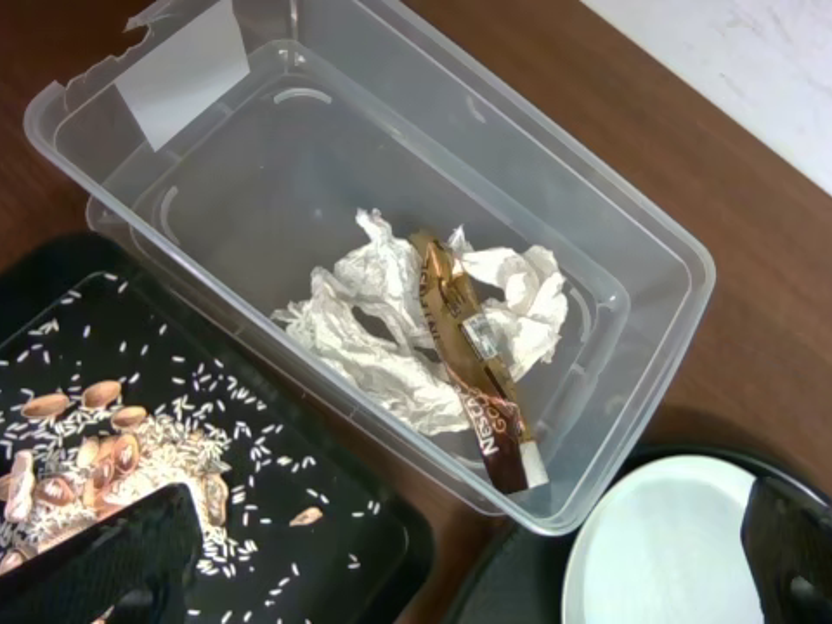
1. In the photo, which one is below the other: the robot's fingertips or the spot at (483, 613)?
the spot at (483, 613)
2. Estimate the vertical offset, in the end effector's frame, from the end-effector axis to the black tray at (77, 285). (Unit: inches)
down: 2.2 inches
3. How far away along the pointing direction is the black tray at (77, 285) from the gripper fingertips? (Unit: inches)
9.0 inches
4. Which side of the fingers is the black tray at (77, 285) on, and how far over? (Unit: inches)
left: 9.2 inches
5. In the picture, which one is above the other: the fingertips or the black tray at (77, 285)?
the black tray at (77, 285)
